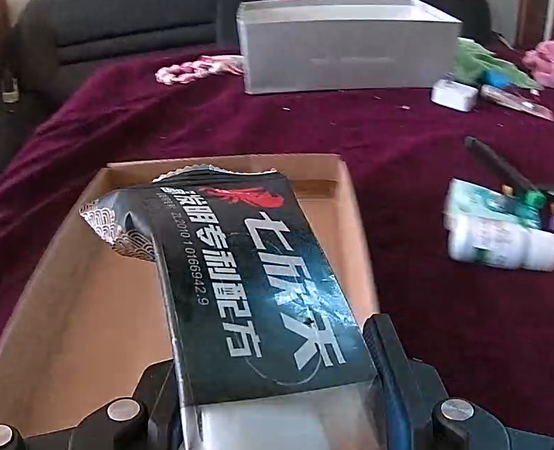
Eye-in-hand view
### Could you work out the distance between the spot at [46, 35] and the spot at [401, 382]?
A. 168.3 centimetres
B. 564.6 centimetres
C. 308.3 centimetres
A

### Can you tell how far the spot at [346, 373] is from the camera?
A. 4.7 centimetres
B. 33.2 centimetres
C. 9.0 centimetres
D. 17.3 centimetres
C

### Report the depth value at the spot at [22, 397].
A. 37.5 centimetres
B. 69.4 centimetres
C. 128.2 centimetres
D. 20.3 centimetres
D

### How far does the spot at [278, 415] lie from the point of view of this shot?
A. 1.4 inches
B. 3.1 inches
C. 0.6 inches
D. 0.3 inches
B

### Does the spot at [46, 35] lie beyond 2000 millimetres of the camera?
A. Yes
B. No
B

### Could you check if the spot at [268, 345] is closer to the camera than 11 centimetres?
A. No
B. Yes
B

